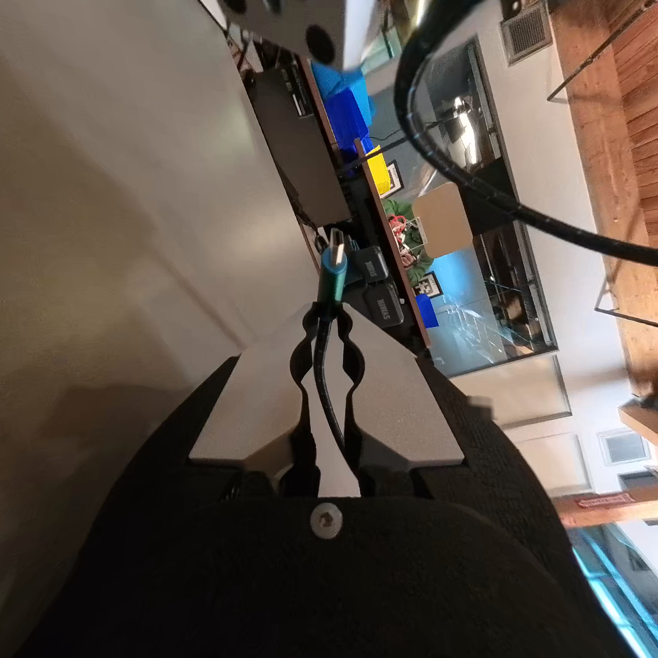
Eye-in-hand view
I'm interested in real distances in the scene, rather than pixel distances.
Determine the distance from the spot at column 611, row 53 to the spot at column 148, row 132.
The distance separating the spot at column 611, row 53 and the spot at column 148, row 132 is roughly 4.58 metres.
Determine the distance from the spot at column 527, row 233 to the spot at column 634, row 634.
The distance separating the spot at column 527, row 233 and the spot at column 634, row 634 is roughly 5.37 metres.
Determine the distance from the spot at column 587, row 538 to the spot at column 643, row 479.
The distance separating the spot at column 587, row 538 and the spot at column 643, row 479 is roughly 1.30 metres.
camera to the spot at column 634, row 634 distance pls
From where the picture was taken, the spot at column 634, row 634 is about 3.60 metres away.
Give me the depth of the spot at column 527, row 233.
From the lens, the spot at column 527, row 233 is about 3.29 metres away.
Checking: how far is the spot at column 196, row 635 from my camera right now?
In this image, the depth of the spot at column 196, row 635 is roughly 0.04 metres.
How much distance separates the camera from the spot at column 611, row 53?
The depth at the spot at column 611, row 53 is 2.68 metres.
